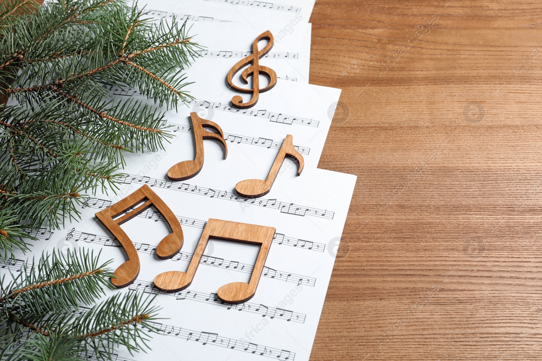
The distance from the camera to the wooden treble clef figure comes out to 20.1in.
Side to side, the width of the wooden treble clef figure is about 1.5in.
